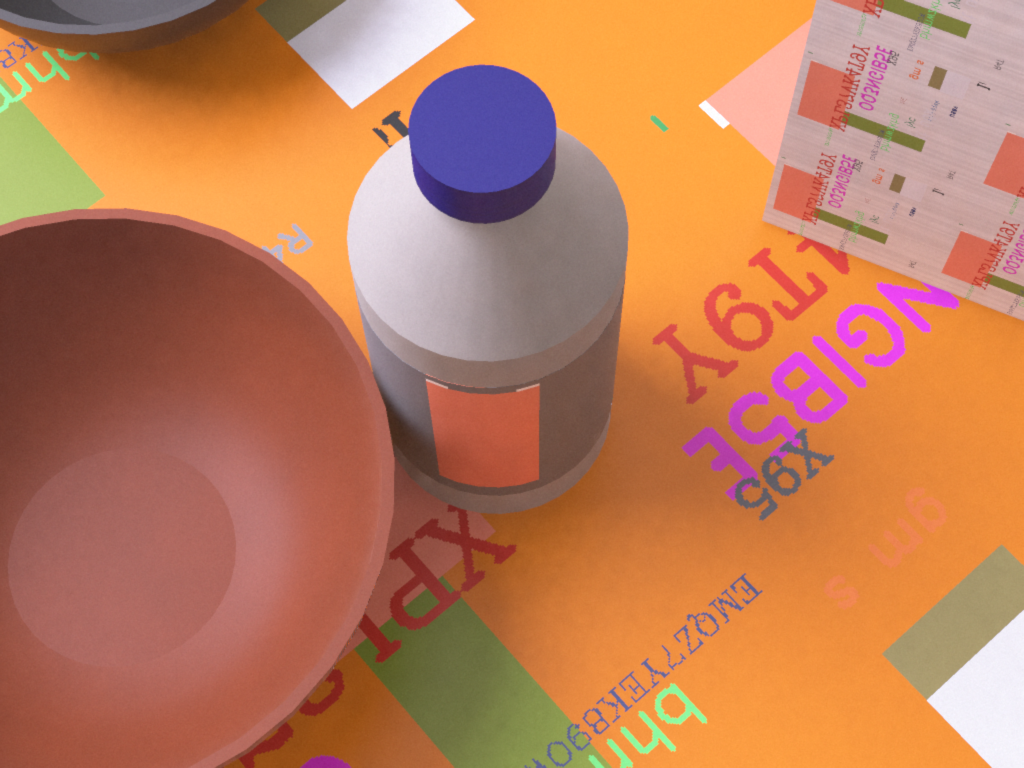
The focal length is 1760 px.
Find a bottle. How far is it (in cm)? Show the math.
Pixel: (491, 292)
Edges: (353, 276), (622, 301)
Apparent size = sqrt((622 - 353)**2 + (301 - 276)**2) = 270 px
Real size ~ 6.1 cm
Depth = focal length * real size / apparent size = 1760 * 6.1 / 270 = 39.8 cm
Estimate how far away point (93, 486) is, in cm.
47.9
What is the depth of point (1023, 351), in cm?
49.6
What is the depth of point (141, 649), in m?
0.461
